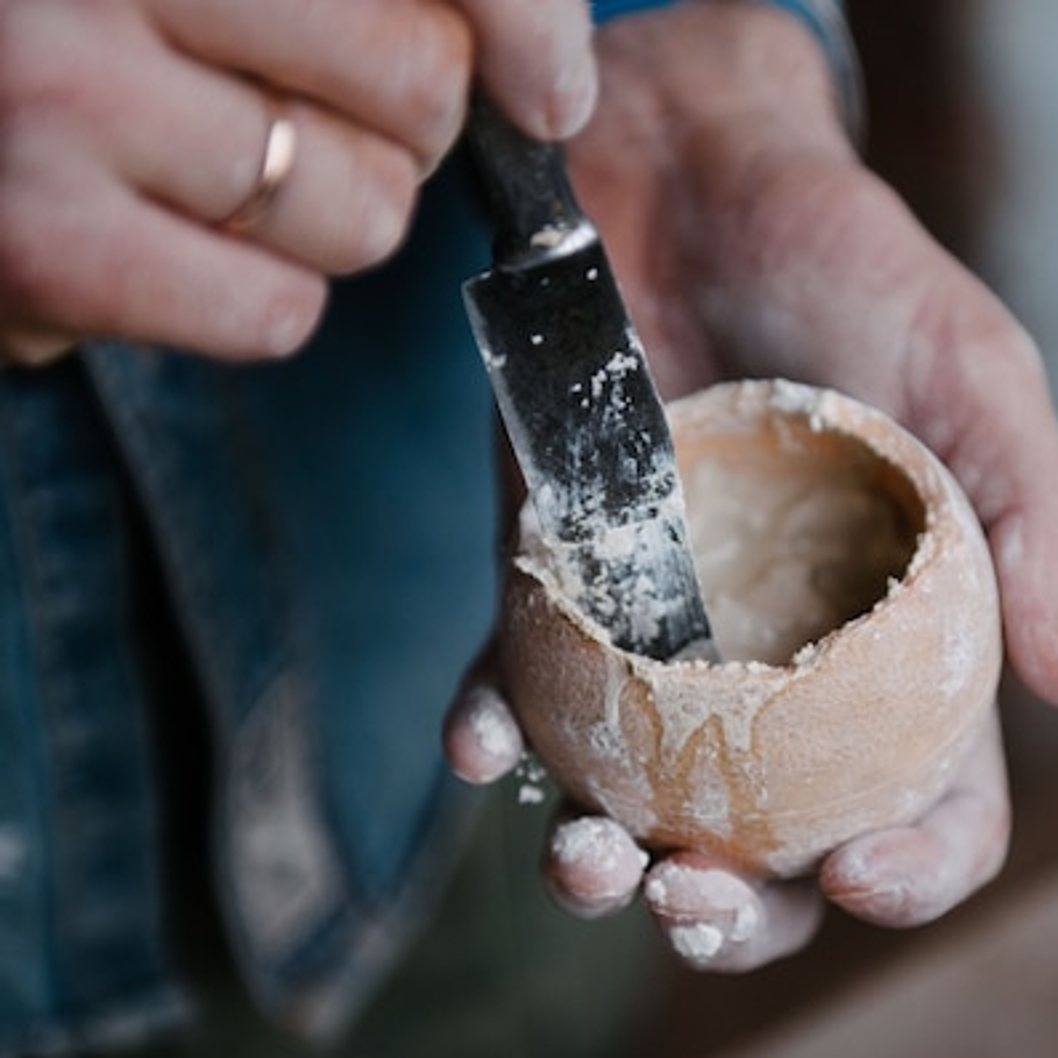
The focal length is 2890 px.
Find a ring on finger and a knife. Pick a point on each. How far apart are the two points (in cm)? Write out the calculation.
Ring on finger: pixel (270, 169), depth ≈ 45.7 cm
Knife: pixel (582, 401), depth ≈ 44.3 cm
Difference across the image ≈ 6.3 cm
Depth difference = 45.7 − 44.3 = 1.4 cm
Total distance = √(difference across the image² + depth difference²) = √(6.3² + 1.4²) = 6.5 cm
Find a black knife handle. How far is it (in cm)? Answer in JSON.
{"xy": [521, 187], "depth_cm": 45.9}
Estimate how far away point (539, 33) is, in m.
0.456
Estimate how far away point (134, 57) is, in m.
0.440
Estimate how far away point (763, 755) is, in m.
0.441
